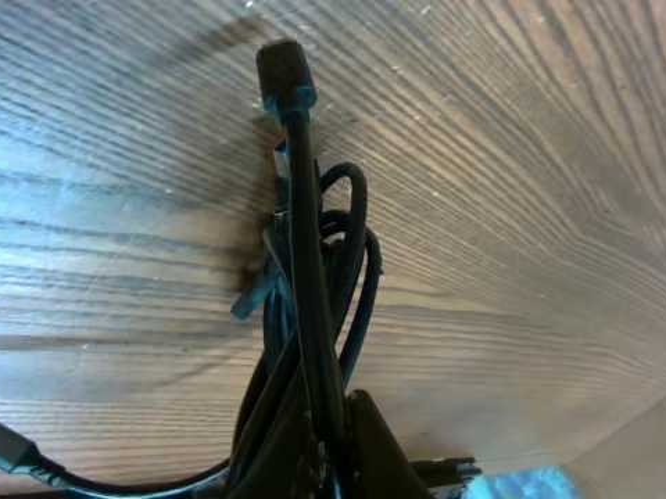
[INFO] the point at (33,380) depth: 19.0cm
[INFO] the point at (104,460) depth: 25.0cm
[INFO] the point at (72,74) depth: 12.0cm
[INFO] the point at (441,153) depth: 18.5cm
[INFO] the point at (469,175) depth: 20.0cm
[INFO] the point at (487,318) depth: 30.2cm
